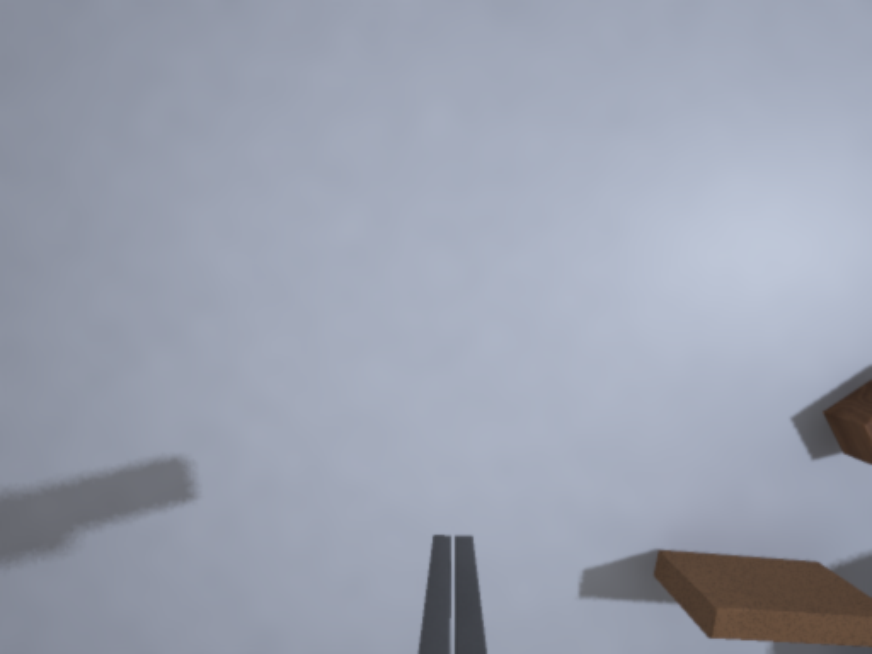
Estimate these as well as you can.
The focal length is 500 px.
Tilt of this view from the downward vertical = 9 degrees
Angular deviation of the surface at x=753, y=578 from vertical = 0 degrees
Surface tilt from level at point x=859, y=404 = 90 degrees
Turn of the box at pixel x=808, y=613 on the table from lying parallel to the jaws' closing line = 8 degrees
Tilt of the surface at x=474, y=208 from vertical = 90 degrees
